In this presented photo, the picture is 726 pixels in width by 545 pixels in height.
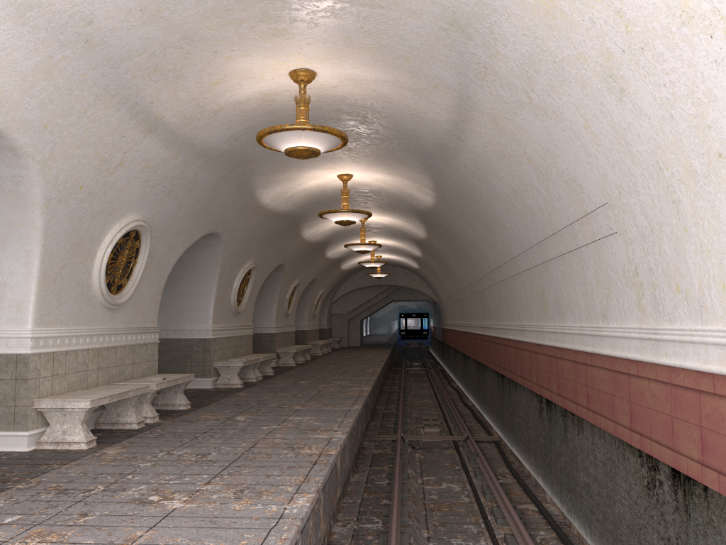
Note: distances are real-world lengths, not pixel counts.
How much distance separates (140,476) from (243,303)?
9.24 meters

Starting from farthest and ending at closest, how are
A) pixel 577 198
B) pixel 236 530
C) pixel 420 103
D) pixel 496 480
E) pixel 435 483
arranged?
pixel 435 483, pixel 496 480, pixel 420 103, pixel 577 198, pixel 236 530

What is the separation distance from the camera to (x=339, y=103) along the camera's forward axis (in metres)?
7.89

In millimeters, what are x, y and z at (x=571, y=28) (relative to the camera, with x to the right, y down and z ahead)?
(1289, -1509, 3895)

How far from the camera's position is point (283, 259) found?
54.7 ft

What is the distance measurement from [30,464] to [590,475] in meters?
5.41

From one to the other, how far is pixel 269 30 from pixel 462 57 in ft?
6.08

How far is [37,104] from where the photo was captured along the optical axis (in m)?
5.30

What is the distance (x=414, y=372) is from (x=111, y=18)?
25711 millimetres

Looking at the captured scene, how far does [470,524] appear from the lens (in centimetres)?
750

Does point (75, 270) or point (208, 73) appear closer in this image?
point (208, 73)

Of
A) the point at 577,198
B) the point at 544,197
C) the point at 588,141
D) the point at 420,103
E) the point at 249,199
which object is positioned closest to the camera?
the point at 588,141

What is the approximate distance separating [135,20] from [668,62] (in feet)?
13.4

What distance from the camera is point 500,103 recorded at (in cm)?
572

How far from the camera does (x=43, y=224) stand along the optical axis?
6.31 metres

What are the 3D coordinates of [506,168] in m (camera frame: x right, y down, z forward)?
(1.60, -1.16, 7.01)

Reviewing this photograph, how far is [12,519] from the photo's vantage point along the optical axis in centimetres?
411

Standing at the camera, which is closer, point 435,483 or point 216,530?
point 216,530

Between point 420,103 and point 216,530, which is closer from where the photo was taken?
point 216,530

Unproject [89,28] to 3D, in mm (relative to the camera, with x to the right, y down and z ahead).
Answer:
(-2172, -1935, 4996)

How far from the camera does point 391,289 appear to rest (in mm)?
32425

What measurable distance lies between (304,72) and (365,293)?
25.2m

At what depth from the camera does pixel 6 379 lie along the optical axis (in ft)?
21.0
